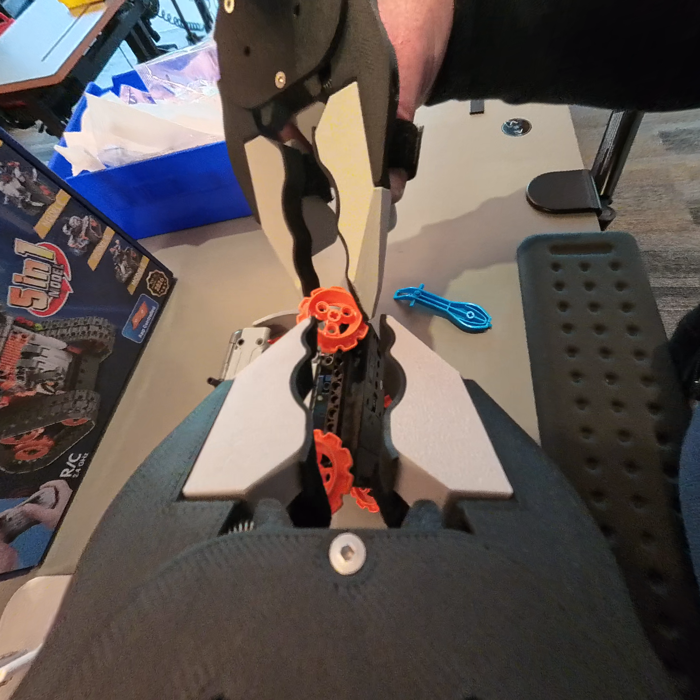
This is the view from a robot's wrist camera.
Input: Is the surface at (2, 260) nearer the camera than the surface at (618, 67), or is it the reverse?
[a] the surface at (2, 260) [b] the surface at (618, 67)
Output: [b] the surface at (618, 67)
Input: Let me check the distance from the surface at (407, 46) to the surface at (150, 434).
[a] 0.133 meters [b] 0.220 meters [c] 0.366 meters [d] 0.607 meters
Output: [c] 0.366 meters
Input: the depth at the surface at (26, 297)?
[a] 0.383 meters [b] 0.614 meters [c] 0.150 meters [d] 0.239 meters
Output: [d] 0.239 meters
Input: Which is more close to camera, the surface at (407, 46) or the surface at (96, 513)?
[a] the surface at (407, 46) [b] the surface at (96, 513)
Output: [a] the surface at (407, 46)
